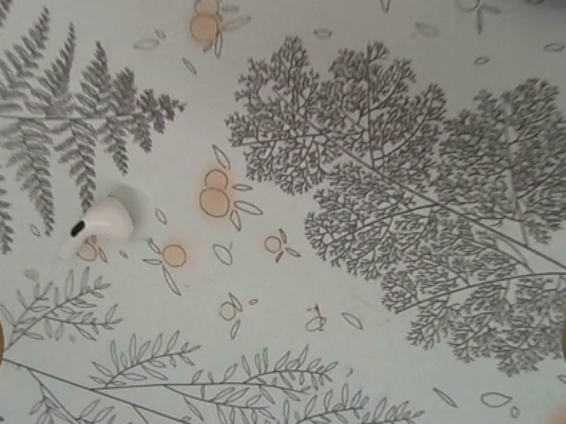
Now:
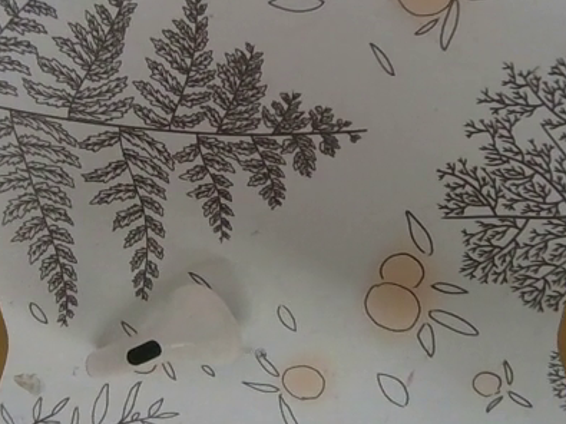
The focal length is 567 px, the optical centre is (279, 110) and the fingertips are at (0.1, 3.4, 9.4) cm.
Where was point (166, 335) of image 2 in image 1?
[100, 232]
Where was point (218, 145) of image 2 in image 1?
[117, 122]
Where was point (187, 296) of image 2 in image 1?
[108, 209]
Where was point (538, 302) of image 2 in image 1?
[290, 190]
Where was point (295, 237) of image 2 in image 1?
[160, 167]
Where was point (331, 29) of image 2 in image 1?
[164, 55]
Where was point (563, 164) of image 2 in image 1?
[287, 108]
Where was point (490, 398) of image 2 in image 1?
[276, 253]
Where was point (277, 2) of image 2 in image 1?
[137, 45]
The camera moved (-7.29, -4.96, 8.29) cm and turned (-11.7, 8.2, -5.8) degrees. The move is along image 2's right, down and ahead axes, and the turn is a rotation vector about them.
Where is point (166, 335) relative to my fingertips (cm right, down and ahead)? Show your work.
In image 1: (100, 232)
Lens distortion: small
Corrected for the turn = (100, 232) rotated by (11.7, -8.2, 5.8) degrees = (4, 95)
Parallax in y = 95 - 335 = -240 px
Pixels from centre = 95 - 110 = -15 px
Depth = (focal length · move down - pixels from centre · move ahead) / parallax = (567 · (-4.96) - (-15) · 8.29) / (-240) = (-2812.32 - (-124.35)) / (-240) = -2687.97 / (-240) = 11.2 cm
Right of the camera = (x - centre x) · depth / focal length = (166 - 279) · 11.2 / 567 = -2.2 cm
Down from the camera = (y - centre y) · depth / focal length = (335 - 110) · 11.2 / 567 = 4.4 cm
Offset = (right, down, depth) - fingertips = (-2.2, 4.4, 11.2) - (0.1, 3.4, 9.4) = (-2.3, 1.0, 1.8) cm
Would closing now pinch that exact spot? maybe
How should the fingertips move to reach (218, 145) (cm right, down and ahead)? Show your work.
In image 1: (117, 122)
Lens distortion: small
Corrected for the turn = (117, 122) rotated by (11.7, -8.2, 5.8) degrees = (26, -20)
Parallax in x = 26 - 218 = -192 px
Pixels from centre = 26 - 279 = -253 px
Depth = (focal length · move right - pixels from centre · move ahead) / parallax = (567 · (-7.29) - (-253) · 8.29) / (-192) = (-4133.43 - (-2097.37)) / (-192) = -2036.06 / (-192) = 10.6 cm
Right of the camera = (x - centre x) · depth / focal length = (218 - 279) · 10.6 / 567 = -1.1 cm
Down from the camera = (y - centre y) · depth / focal length = (145 - 110) · 10.6 / 567 = 0.7 cm
Offset = (right, down, depth) - fingertips = (-1.1, 0.7, 10.6) - (0.1, 3.4, 9.4) = (-1.2, -2.7, 1.2) cm
Would closing now pinch that exact spot? no
